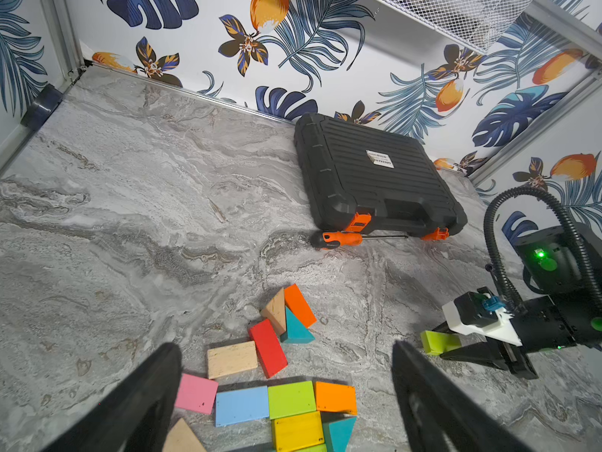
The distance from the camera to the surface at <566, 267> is 30.6 centimetres.
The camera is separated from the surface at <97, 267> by 31.4 centimetres.
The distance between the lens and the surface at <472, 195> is 85.2 centimetres.
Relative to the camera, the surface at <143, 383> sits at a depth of 7.3 centimetres.
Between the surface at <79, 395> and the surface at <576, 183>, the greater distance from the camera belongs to the surface at <576, 183>.
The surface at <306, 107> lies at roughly 68.4 centimetres from the camera.
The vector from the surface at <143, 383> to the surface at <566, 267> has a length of 41.8 centimetres.
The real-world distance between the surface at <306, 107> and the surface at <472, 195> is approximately 60.9 centimetres.
